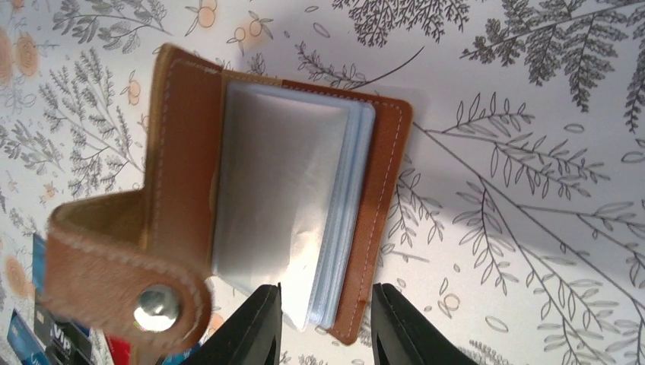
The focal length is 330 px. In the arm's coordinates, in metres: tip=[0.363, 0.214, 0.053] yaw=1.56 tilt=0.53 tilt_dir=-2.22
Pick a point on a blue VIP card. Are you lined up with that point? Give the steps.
Blue VIP card: pixel (23, 342)
Spot straight below the gripper: (375, 256)
Gap right in the image ≈ -0.355 m
Gap up in the image ≈ -0.142 m
Image right, in the arm's axes = (cos(yaw), sin(yaw)) = (cos(1.56), sin(1.56)) = (0.011, 1.000)
Image up, in the arm's axes = (-sin(yaw), cos(yaw)) = (-1.000, 0.011)
Move = gap right * image right + gap up * image up = -0.355 * (0.011, 1.000) + (-0.142) * (-1.000, 0.011) = (0.138, -0.357) m
Target = tip + move = (0.363, 0.214) + (0.138, -0.357) = (0.501, -0.143) m
Distance to move = sqrt(0.138^2 + (-0.357)^2) = 0.383 m
Lined up (within 0.02 m)? 0.383 >= 0.02, so no
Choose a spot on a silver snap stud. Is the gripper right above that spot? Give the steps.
Silver snap stud: pixel (157, 309)
Spot straight below the gripper: (375, 256)
Gap right in the image ≈ -0.021 m
Gap up in the image ≈ 0.012 m (as if seen from straight overhead; perspective puts the point's pixel below the landing spot)
Image right, in the arm's axes = (cos(yaw), sin(yaw)) = (cos(1.56), sin(1.56)) = (0.011, 1.000)
Image up, in the arm's axes = (-sin(yaw), cos(yaw)) = (-1.000, 0.011)
Move = gap right * image right + gap up * image up = -0.021 * (0.011, 1.000) + 0.012 * (-1.000, 0.011) = (-0.012, -0.021) m
Target = tip + move = (0.363, 0.214) + (-0.012, -0.021) = (0.351, 0.193) m
Distance to move = sqrt((-0.012)^2 + (-0.021)^2) = 0.024 m
Lined up (within 0.02 m)? 0.024 >= 0.02, so no
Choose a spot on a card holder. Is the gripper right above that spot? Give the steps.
Card holder: pixel (138, 235)
Spot straight below the gripper: (375, 256)
Gap right in the image ≈ -0.057 m
Gap up in the image ≈ 0.018 m
Image right, in the arm's axes = (cos(yaw), sin(yaw)) = (cos(1.56), sin(1.56)) = (0.011, 1.000)
Image up, in the arm's axes = (-sin(yaw), cos(yaw)) = (-1.000, 0.011)
Move = gap right * image right + gap up * image up = -0.057 * (0.011, 1.000) + 0.018 * (-1.000, 0.011) = (-0.019, -0.057) m
Target = tip + move = (0.363, 0.214) + (-0.019, -0.057) = (0.344, 0.157) m
Distance to move = sqrt((-0.019)^2 + (-0.057)^2) = 0.060 m
Lined up (within 0.02 m)? 0.060 >= 0.02, so no
